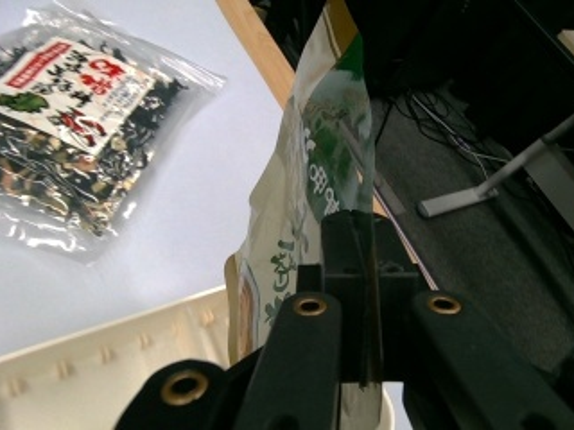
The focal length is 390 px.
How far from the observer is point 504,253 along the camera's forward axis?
156.1 cm

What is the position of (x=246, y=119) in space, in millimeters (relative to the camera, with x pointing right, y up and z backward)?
(-46, 113, -463)

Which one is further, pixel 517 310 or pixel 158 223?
pixel 517 310

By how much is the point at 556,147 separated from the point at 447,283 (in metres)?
0.66

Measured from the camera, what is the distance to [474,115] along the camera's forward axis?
6.496 feet

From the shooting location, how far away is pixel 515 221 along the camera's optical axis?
1701 millimetres

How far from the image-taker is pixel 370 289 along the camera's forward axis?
0.08m

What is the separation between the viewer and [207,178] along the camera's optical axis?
1.313 ft

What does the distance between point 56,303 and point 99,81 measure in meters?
0.21

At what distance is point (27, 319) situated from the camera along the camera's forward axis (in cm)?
28.6

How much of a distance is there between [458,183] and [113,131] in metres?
1.62

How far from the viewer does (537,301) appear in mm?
1489

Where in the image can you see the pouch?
(304,192)

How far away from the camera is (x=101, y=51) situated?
0.41 m

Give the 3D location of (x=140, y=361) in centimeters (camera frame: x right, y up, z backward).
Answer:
(-10.5, -10.6, -29.1)

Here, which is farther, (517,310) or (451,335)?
(517,310)

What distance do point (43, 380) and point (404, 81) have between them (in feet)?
5.84

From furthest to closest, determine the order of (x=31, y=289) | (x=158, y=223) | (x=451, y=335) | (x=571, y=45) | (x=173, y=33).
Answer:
1. (x=571, y=45)
2. (x=173, y=33)
3. (x=158, y=223)
4. (x=31, y=289)
5. (x=451, y=335)
